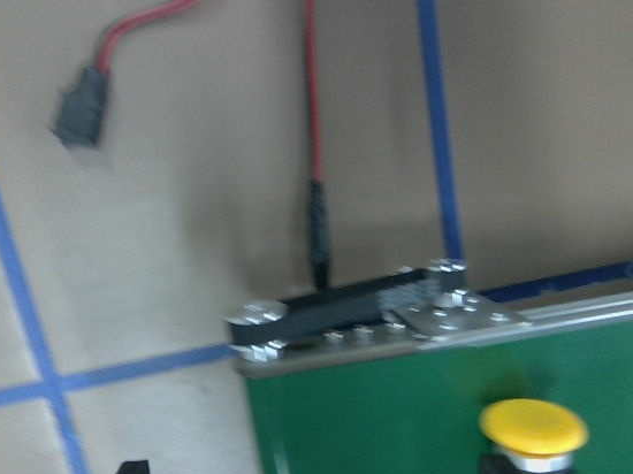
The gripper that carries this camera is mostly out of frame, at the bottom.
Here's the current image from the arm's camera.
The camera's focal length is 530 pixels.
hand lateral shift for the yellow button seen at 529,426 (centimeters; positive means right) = +10.4
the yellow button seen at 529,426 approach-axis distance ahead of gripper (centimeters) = 7.7
